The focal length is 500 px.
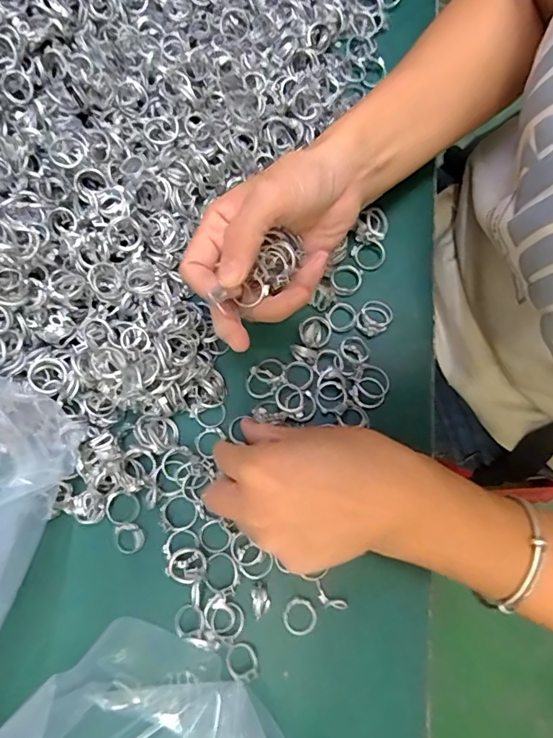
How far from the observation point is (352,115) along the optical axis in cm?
28.8

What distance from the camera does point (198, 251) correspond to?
27.5cm

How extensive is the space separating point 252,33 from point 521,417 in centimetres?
37.0

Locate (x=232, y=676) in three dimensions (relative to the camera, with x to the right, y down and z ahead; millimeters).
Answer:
(-25, 177, 285)

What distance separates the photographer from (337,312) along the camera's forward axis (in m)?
0.348

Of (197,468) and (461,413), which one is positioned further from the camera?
(461,413)

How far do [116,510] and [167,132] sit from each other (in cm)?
26.1

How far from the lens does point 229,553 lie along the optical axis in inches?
12.16

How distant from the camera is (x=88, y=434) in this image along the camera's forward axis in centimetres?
31.6

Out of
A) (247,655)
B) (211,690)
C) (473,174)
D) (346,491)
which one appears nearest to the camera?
(346,491)

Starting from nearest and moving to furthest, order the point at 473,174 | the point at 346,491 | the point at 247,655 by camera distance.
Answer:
the point at 346,491, the point at 247,655, the point at 473,174

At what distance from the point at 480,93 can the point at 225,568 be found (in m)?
0.344

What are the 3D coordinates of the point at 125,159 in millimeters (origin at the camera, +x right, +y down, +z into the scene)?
(-104, -143, 341)

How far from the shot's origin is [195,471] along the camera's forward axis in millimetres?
314

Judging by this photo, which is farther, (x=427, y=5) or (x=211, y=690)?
(x=427, y=5)

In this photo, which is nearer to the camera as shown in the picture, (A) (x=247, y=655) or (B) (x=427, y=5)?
(A) (x=247, y=655)

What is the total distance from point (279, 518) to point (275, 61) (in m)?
0.335

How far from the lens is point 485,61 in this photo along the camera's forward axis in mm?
315

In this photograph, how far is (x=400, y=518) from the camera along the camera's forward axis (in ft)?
0.768

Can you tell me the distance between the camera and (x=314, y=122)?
37.0 centimetres

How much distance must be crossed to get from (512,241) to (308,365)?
14.3cm

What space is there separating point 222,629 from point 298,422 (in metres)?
0.133

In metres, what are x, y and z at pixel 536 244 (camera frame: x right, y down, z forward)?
(0.128, -0.061, 0.244)
